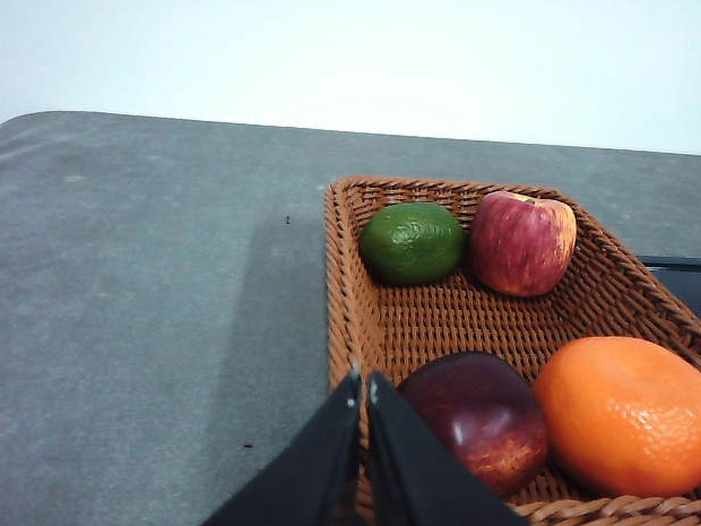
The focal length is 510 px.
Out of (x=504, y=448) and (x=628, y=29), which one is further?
(x=628, y=29)

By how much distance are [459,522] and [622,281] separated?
0.958ft

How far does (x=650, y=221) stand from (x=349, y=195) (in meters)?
0.350

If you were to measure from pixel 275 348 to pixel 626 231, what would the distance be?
0.388 meters

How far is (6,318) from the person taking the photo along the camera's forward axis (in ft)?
1.073

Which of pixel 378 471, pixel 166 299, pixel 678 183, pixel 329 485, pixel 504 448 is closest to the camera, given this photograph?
pixel 329 485

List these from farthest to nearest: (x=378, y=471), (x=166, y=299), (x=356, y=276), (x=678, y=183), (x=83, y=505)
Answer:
(x=678, y=183)
(x=166, y=299)
(x=356, y=276)
(x=83, y=505)
(x=378, y=471)

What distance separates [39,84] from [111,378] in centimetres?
55.4

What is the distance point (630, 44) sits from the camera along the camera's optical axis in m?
0.681

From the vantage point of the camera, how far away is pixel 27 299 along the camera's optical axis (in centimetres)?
34.5

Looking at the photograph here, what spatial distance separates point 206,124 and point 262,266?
1.217ft

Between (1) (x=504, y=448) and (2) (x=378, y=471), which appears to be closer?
(2) (x=378, y=471)

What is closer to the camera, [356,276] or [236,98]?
[356,276]

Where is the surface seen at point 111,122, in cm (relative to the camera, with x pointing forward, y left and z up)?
(66.9, 30.4, 17.8)

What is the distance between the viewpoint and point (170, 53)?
2.179 ft

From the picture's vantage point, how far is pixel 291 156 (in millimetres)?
620

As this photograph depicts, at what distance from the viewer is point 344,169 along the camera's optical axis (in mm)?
595

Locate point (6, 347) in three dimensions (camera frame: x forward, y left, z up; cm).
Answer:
(30.5, 19.9, -4.9)

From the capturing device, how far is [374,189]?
1.318ft

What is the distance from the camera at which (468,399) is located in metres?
0.198

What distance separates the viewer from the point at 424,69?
68.8 cm

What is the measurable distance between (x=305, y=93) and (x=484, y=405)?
0.586 metres

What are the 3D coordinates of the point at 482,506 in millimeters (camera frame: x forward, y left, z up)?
(73, -19, -35)
